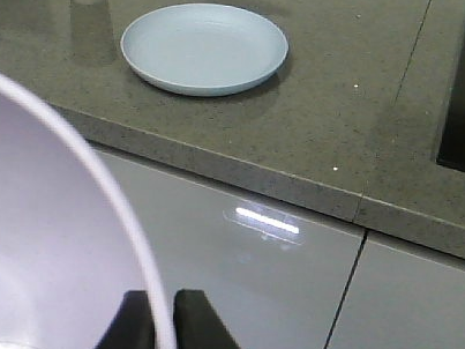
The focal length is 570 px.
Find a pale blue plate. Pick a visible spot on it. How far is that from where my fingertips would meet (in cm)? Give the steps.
Where the fingertips would meet: at (167, 331), depth ≈ 12.0 cm
Pale blue plate: at (192, 49), depth ≈ 79.8 cm
Ahead = object depth − fingertip depth = 79.8 − 12.0 = 67.8 cm
Right of the fingertips ≈ 3.5 cm
Down from the fingertips ≈ -22.7 cm
Total distance = √(ahead² + right² + down²) = √(67.8² + 3.5² + (-22.7)²) = 71.6 cm
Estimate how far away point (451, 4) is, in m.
0.918
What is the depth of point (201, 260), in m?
0.779
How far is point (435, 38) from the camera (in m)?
0.831
